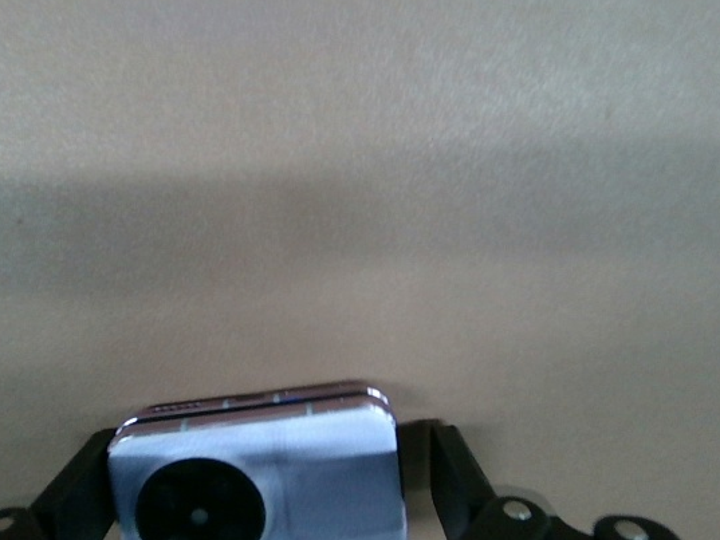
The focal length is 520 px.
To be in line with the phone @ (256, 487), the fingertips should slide 3 millimetres to the left.
